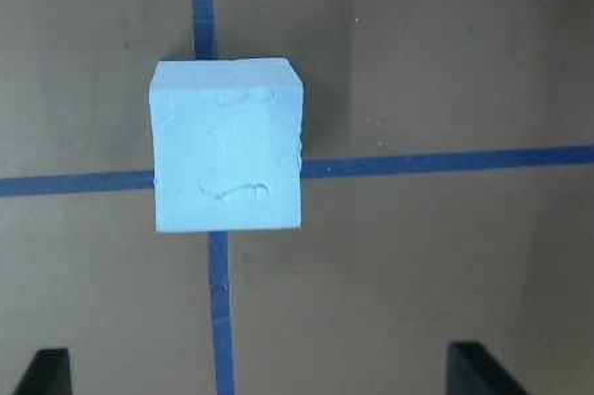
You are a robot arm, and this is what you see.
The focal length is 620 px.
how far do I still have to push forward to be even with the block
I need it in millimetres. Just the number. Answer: 70
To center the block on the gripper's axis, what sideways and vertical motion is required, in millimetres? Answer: left: 6, up: 57
